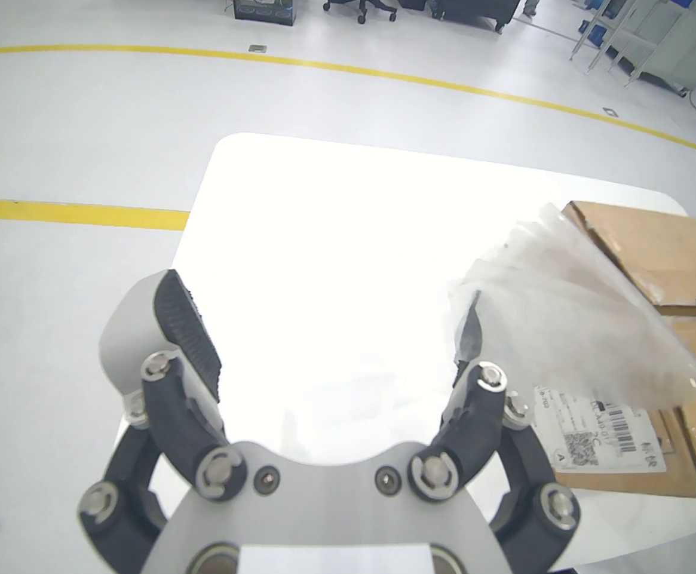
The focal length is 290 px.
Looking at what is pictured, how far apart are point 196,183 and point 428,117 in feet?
4.673

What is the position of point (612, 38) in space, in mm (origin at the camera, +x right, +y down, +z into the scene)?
(2515, -2339, 2458)

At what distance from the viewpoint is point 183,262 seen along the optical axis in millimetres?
336

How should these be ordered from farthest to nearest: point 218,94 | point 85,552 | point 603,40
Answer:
point 603,40 → point 218,94 → point 85,552

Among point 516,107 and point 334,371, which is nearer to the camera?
point 334,371

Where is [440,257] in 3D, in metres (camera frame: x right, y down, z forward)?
(0.129, -0.042, 0.406)

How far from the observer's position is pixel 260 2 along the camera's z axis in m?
1.977

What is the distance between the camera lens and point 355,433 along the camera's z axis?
0.912 ft

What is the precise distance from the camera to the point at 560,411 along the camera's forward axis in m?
0.252

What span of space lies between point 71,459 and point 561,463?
3.490 ft

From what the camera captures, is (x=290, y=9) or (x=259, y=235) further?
(x=290, y=9)

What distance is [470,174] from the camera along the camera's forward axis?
51.3 centimetres

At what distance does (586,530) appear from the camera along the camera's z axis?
268mm

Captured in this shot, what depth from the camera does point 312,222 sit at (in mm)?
399

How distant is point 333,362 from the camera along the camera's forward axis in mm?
308

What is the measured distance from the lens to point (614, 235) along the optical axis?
0.823 feet

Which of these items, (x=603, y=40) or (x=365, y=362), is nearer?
(x=365, y=362)

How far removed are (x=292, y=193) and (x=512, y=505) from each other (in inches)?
16.61

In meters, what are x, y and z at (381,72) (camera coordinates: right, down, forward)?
(0.239, -1.510, 1.947)

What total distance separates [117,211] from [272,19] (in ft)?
6.939

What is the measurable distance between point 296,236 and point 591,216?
0.316m

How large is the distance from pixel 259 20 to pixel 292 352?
9.437ft

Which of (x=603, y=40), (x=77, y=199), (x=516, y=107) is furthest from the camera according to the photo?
(x=603, y=40)
